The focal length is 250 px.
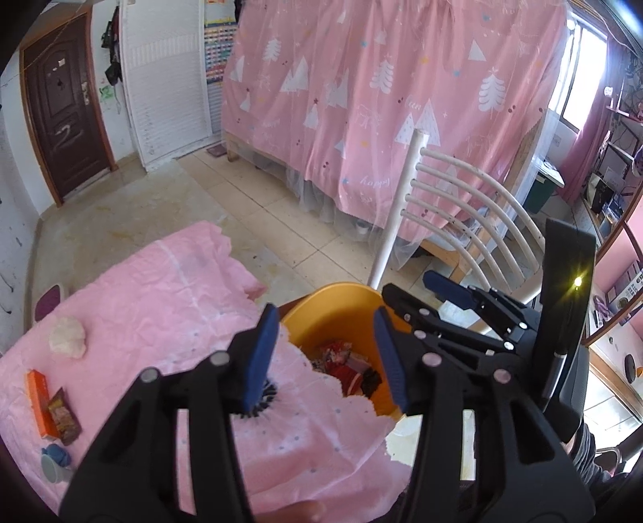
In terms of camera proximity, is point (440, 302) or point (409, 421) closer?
point (409, 421)

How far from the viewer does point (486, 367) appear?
3.66 inches

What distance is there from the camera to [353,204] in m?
1.208

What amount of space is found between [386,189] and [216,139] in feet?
6.502

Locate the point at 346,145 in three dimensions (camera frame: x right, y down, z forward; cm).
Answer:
(9.7, -50.7, 107.5)

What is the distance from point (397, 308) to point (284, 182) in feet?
5.194

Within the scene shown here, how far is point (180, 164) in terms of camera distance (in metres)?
1.893

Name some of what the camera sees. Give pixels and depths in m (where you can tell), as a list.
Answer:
- orange bin (342, 312): 0.453 m
- crumpled white tissue (67, 337)
- orange box (39, 402)
- pink curtained bed (382, 101): 0.945 m
- pink-covered table (161, 290): 0.231 m
- tiled floor (241, 209): 1.509 m

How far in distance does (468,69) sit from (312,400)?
113.0 cm

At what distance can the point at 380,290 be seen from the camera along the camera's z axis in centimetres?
117.7

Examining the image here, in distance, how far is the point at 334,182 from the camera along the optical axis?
3.976 feet

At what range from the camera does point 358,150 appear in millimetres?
1088

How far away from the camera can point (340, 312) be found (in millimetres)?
453

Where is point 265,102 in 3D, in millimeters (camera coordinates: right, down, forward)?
(-378, -948, 1317)

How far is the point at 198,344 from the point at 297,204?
142.3 cm

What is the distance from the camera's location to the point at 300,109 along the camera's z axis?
1199 mm

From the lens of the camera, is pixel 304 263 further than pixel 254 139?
No

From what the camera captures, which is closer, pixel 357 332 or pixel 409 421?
pixel 357 332
